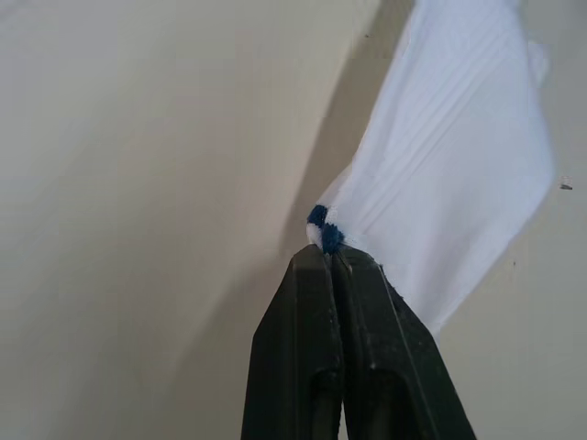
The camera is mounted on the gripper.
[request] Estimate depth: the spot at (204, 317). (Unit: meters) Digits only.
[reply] 0.119
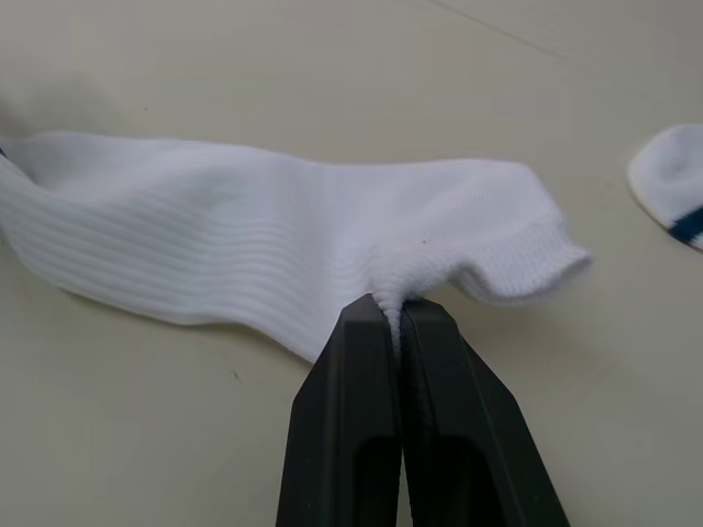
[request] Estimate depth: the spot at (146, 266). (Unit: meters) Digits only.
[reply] 0.116
